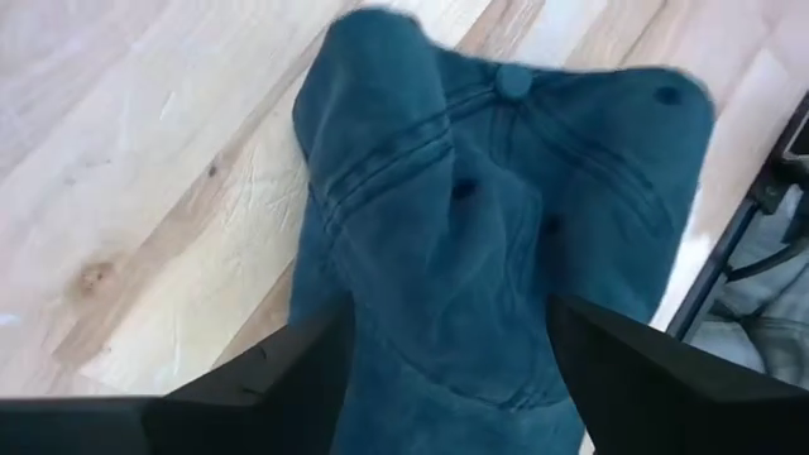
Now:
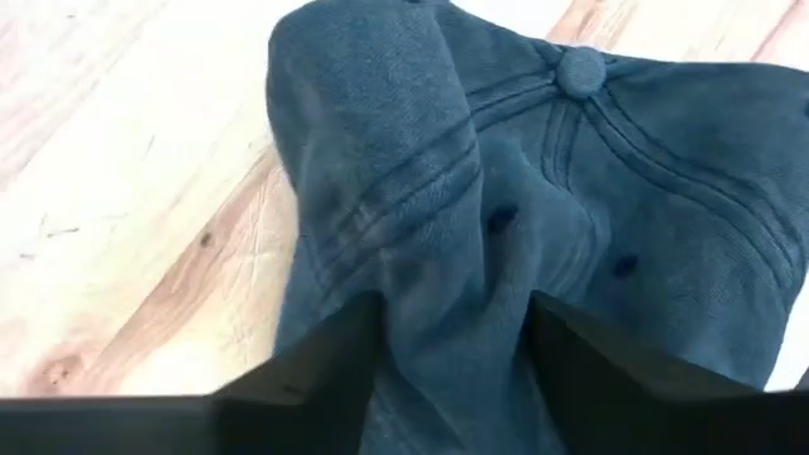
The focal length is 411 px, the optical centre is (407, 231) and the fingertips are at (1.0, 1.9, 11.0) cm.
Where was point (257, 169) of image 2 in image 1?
[253, 117]
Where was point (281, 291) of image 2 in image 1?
[273, 215]
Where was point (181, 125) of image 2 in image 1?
[193, 83]
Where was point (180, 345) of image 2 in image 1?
[191, 256]
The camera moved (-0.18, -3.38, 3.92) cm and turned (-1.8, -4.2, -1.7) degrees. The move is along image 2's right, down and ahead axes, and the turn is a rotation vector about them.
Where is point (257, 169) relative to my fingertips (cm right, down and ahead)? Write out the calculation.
Same point in image 1: (253, 117)
Lens distortion: small
Without the rotation = (253, 117) rotated by (1.8, 4.2, 1.7) degrees = (289, 102)
Shift in y = 102 − 169 = -67 px
Pixels from centre = 102 − 231 = -129 px
Depth = (focal length × move down − pixels from centre × move ahead) ÷ shift = (411 × (-3.38) − (-129) × 3.92) ÷ (-67) = (-1389.18 − (-505.68)) ÷ (-67) = -883.5 ÷ (-67) = 13.2 cm
Right of the camera = (x − centre x) × depth ÷ focal length = (257 − 407) × 13.2 ÷ 411 = -4.8 cm
Down from the camera = (y − centre y) × depth ÷ focal length = (169 − 231) × 13.2 ÷ 411 = -2.0 cm
Offset = (right, down, depth) − fingertips = (-4.8, -2.0, 13.2) − (1.0, 1.9, 11.0) = (-5.8, -3.9, 2.2) cm
Between the fingers? no
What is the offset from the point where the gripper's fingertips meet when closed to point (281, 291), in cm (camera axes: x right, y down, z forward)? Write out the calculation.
Same point in image 1: (273, 215)
Lens distortion: small
Without the rotation = (273, 215) rotated by (1.8, 4.2, 1.7) degrees = (306, 199)
Shift in y = 199 − 291 = -92 px
Pixels from centre = 199 − 231 = -32 px
Depth = (focal length × move down − pixels from centre × move ahead) ÷ shift = (411 × (-3.38) − (-32) × 3.92) ÷ (-92) = (-1389.18 − (-125.44)) ÷ (-92) = -1263.74 ÷ (-92) = 13.7 cm
Right of the camera = (x − centre x) × depth ÷ focal length = (281 − 407) × 13.7 ÷ 411 = -4.2 cm
Down from the camera = (y − centre y) × depth ÷ focal length = (291 − 231) × 13.7 ÷ 411 = 2.0 cm
Offset = (right, down, depth) − fingertips = (-4.2, 2.0, 13.7) − (1.0, 1.9, 11.0) = (-5.2, 0.1, 2.7) cm
Between the fingers? no
